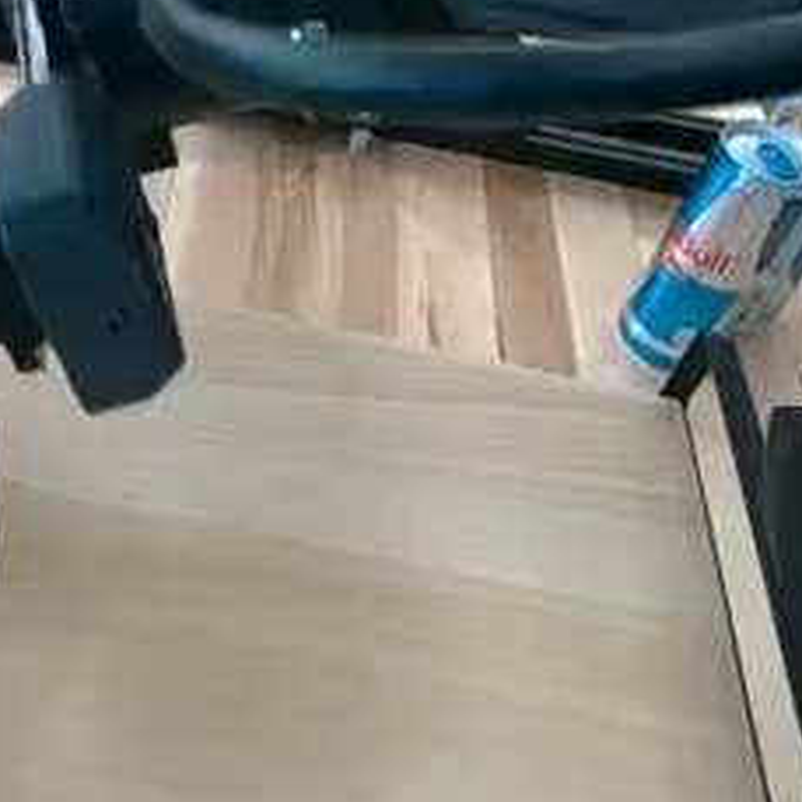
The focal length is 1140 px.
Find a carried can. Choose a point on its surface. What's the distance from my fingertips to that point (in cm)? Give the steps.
Where the fingertips would meet: at (374, 474), depth ~ 11.0 cm
Carried can: at (765, 173), depth ~ 54.2 cm
Ahead = object depth - fingertip depth = 54.2 - 11.0 = 43.2 cm
Right of the fingertips ~ 22.7 cm
Down from the fingertips ~ -6.8 cm
Distance = sqrt(ahead**2 + right**2 + down**2) = sqrt(43.2**2 + 22.7**2 + (-6.8)**2) = 49.3 cm
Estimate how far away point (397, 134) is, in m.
0.727
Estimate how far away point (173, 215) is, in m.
0.638
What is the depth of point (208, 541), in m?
0.319
